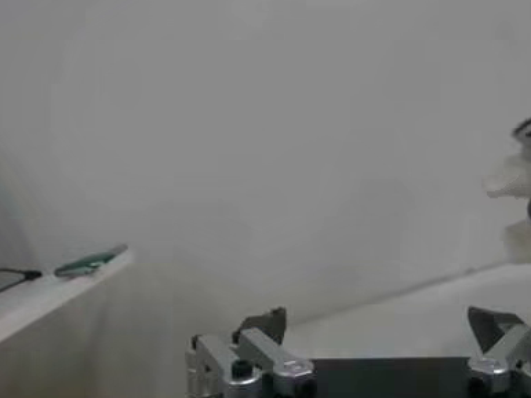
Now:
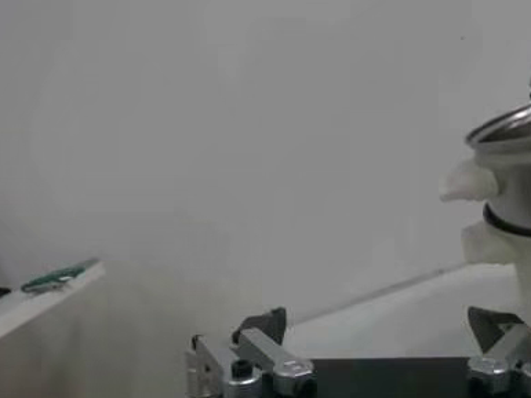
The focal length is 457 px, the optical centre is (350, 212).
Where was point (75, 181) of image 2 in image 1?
[106, 167]
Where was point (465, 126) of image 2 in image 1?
[502, 121]
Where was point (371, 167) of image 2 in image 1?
[404, 161]
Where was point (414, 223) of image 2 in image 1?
[445, 220]
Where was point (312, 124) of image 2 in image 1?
[345, 116]
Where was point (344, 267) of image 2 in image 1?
[372, 263]
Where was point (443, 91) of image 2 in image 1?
[481, 85]
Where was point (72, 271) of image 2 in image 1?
[103, 258]
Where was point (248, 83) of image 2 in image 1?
[282, 73]
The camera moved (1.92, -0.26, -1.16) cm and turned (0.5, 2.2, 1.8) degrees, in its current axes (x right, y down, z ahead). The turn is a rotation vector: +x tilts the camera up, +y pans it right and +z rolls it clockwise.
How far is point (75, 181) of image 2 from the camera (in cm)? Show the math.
In image 1: (106, 167)
Lens distortion: small
Without the rotation = (106, 167) rotated by (-0.5, -2.2, -1.8) degrees = (82, 178)
Parallax in x = 82 − 75 = 7 px, too small to triangulate
Depth by eye ≈ 70.7 cm
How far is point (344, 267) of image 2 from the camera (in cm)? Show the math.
In image 1: (372, 263)
Lens distortion: small
Without the rotation = (372, 263) rotated by (-0.5, -2.2, -1.8) degrees = (356, 267)
Parallax in x = 356 − 344 = 12 px
Pixels from centre = 356 − 350 = 6 px
Depth = (focal length × move right − pixels from centre × move ahead) / parallax = (457 × 1.92 − 6 × (-1.16)) / 12 = (877.44 − (-6.96)) / 12 = 884.4 / 12 = 73.7 cm
